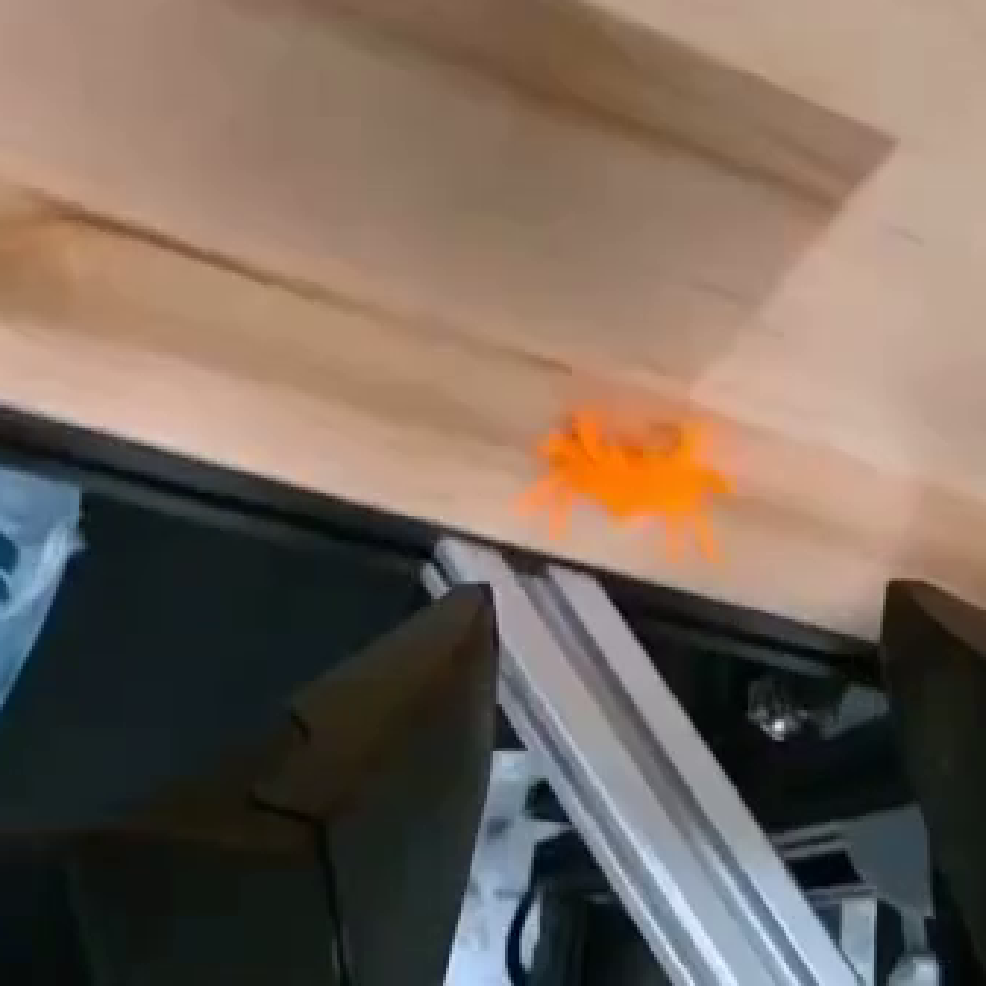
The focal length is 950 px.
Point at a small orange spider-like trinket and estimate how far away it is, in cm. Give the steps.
Position in the image: (644, 473)
Endpoints: (547, 465), (718, 494)
Size in pixels = √((718 − 547)² + (494 − 465)²) = 173 px
Actual size ≈ 2.4 cm
Distance from the camera = focal length × actual size / size in pixels = 950 × 2.4 / 173 = 13.2 cm
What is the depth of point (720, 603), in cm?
16.4
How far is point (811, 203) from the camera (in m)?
0.084
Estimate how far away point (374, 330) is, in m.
0.109
